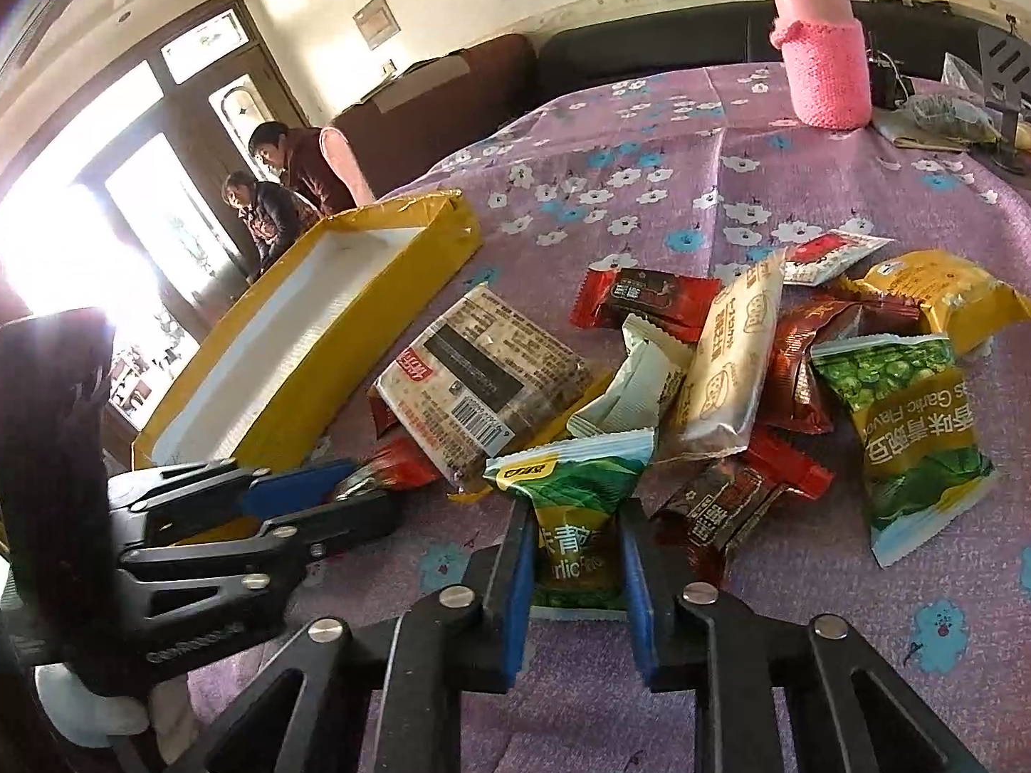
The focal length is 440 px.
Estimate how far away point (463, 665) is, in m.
0.064
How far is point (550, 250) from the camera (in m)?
0.264
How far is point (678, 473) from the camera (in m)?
0.141
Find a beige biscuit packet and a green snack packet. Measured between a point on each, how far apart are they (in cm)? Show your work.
Beige biscuit packet: at (484, 377), depth ≈ 16.9 cm
Green snack packet: at (575, 483), depth ≈ 11.4 cm
Gap in the image plane ≈ 4.7 cm
Depth gap = 16.9 − 11.4 = 5.5 cm
Straight-line distance = √(gap in the image plane² + depth gap²) = √(4.7² + 5.5²) = 7.2 cm
